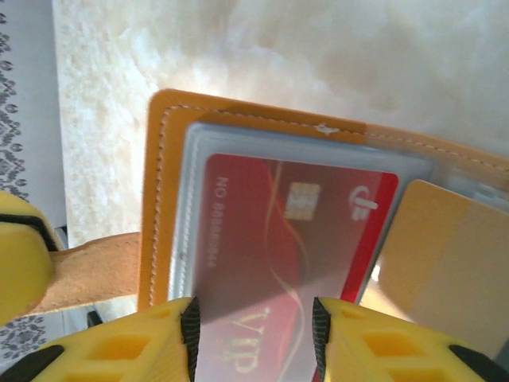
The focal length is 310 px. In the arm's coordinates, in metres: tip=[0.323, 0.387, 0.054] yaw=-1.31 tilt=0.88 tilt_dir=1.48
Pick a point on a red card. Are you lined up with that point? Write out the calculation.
Red card: at (289, 231)
Where the gripper would land, going straight down: (260, 311)
Error right in the picture ≈ 0.008 m
Error up in the picture ≈ 0.026 m
Picture right, in the arm's axes = (cos(yaw), sin(yaw)) = (cos(-1.31), sin(-1.31)) = (0.258, -0.966)
Picture up, in the arm's axes = (-sin(yaw), cos(yaw)) = (0.966, 0.258)
Move = error right × picture right + error up × picture up = 0.008 × (0.258, -0.966) + 0.026 × (0.966, 0.258) = (0.027, -0.001) m
Goal = tip + move = (0.323, 0.387) + (0.027, -0.001) = (0.350, 0.386) m
Length of the move = √(0.027² + (-0.001)²) = 0.027 m
Lined up (within 0.02 m)? 0.027 ≥ 0.02, so no
